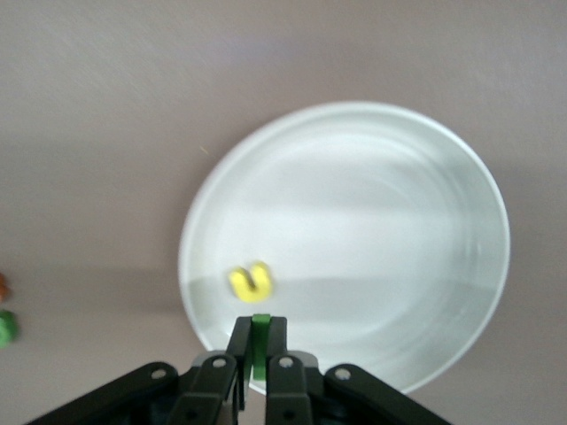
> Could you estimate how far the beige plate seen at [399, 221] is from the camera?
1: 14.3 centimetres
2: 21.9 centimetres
2
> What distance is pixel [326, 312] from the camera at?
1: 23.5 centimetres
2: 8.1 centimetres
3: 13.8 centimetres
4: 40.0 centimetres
1
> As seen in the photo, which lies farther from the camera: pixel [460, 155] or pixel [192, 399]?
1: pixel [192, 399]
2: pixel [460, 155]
2
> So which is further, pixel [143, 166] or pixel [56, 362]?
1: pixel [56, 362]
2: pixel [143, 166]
1
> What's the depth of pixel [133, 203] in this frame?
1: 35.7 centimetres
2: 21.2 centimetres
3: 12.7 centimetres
2
